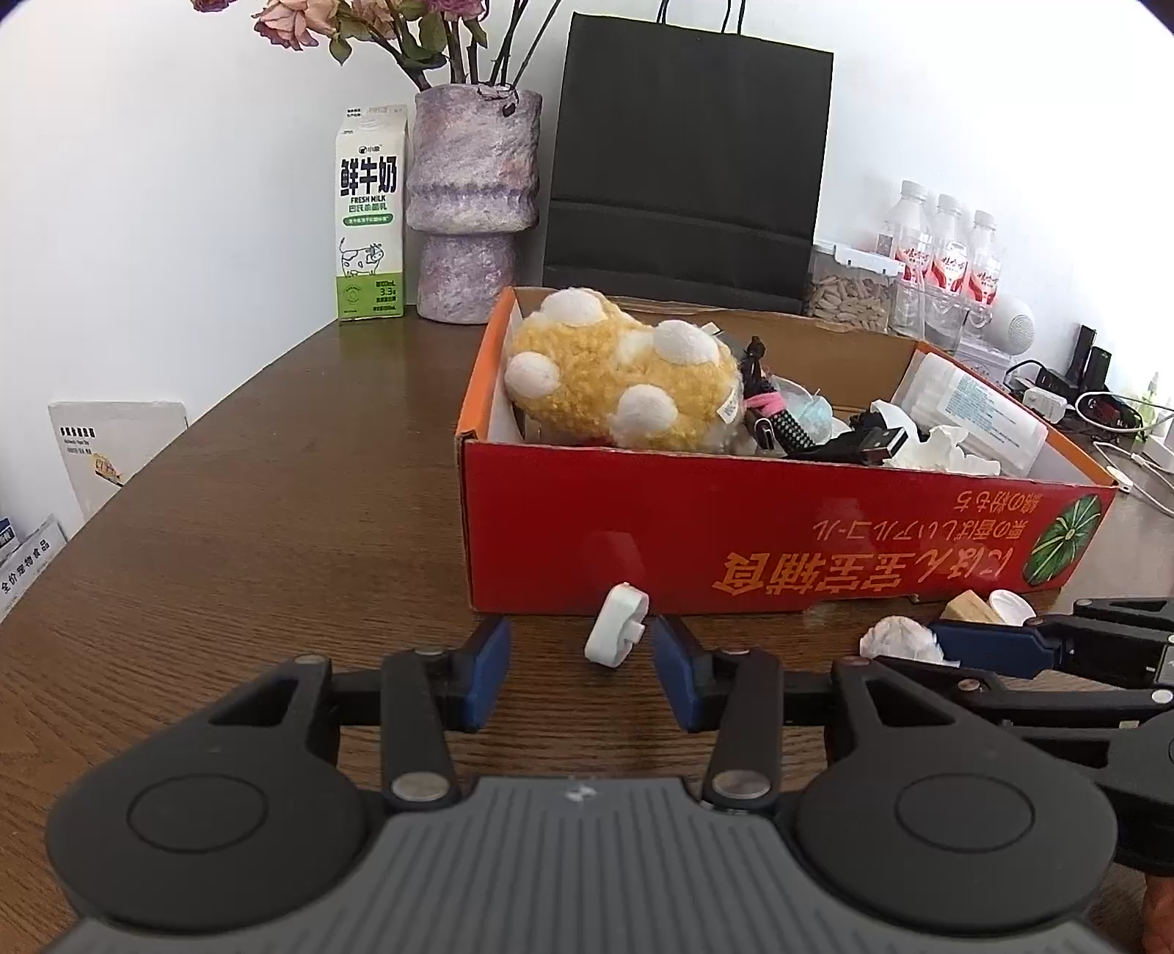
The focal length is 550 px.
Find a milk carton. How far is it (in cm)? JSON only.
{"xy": [373, 137], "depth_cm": 42.9}
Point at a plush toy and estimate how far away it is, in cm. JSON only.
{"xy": [588, 369], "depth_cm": 20.4}
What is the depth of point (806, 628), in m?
0.198
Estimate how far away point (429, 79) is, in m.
0.406
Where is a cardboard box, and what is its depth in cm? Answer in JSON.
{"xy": [706, 531], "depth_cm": 17.4}
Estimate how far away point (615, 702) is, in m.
0.166
